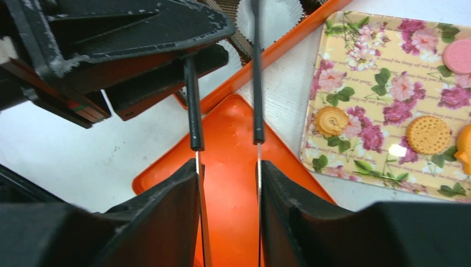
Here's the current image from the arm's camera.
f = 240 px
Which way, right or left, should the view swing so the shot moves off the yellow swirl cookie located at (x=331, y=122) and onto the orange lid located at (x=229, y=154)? Left
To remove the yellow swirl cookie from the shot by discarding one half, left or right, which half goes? Right
